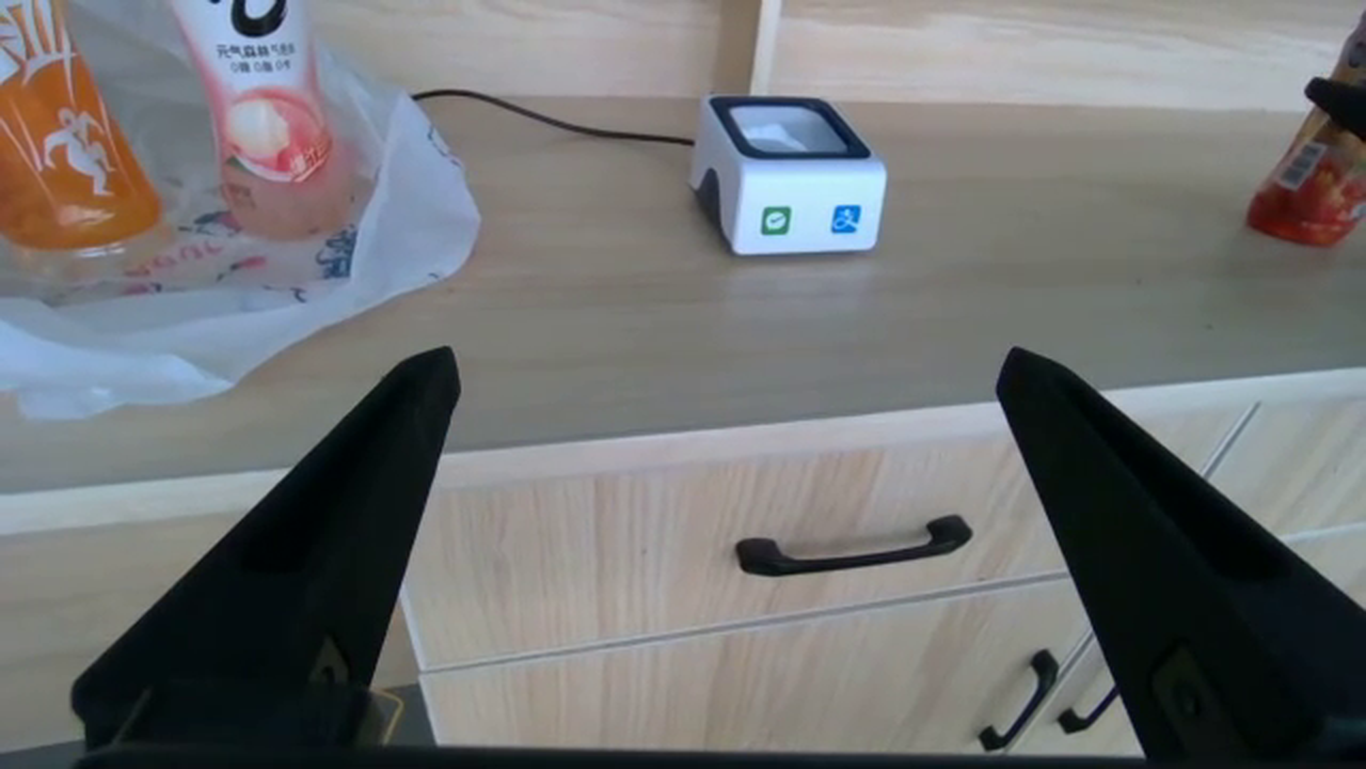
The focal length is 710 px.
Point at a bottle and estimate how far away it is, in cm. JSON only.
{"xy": [248, 35], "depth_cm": 33.2}
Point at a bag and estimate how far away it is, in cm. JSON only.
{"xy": [154, 334], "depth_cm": 27.0}
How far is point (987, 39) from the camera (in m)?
0.71
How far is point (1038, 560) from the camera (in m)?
0.42
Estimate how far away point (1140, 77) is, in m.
0.77
